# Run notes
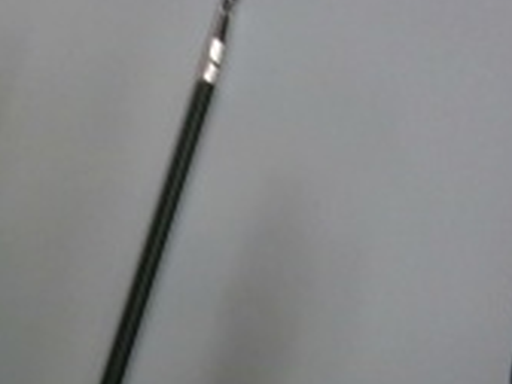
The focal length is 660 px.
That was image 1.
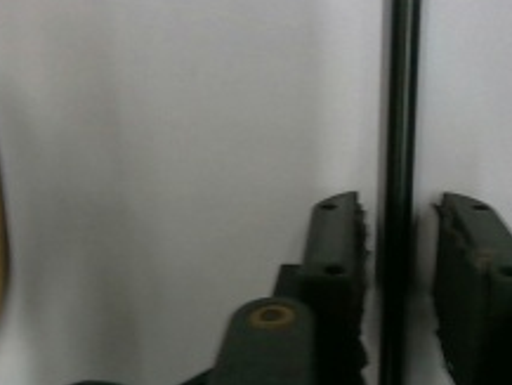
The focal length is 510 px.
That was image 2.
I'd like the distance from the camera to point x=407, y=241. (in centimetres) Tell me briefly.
Depth: 9.9 centimeters.

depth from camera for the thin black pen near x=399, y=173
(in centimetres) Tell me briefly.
The thin black pen near x=399, y=173 sits about 10.0 centimeters away.

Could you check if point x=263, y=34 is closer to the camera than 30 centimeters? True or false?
true

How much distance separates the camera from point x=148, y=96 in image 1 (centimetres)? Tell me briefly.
About 20.5 centimeters.

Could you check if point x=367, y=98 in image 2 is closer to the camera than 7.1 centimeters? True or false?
false

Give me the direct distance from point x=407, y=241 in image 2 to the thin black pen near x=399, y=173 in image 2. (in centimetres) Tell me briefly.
About 1.4 centimeters, straight-line.

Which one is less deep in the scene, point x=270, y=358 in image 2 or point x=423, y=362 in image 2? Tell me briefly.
Pretty sure it's point x=270, y=358 in image 2.

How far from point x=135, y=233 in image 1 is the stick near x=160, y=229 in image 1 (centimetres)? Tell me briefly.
Roughly 0.8 centimeters.

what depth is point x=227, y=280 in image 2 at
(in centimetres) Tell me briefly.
I'd say 11.6 centimeters.

